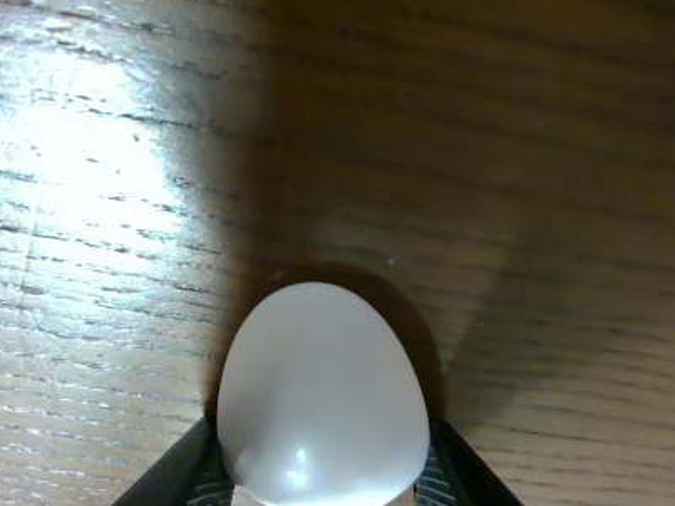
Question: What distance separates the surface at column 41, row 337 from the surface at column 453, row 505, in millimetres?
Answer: 66 millimetres

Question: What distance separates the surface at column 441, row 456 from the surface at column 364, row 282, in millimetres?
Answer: 29 millimetres

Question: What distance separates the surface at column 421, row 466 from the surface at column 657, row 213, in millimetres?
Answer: 52 millimetres

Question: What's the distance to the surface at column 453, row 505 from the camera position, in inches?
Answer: Around 2.9 inches.

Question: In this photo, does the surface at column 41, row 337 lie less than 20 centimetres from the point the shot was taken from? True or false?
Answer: true

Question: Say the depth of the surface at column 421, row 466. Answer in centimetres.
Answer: About 8.9 centimetres from the camera.

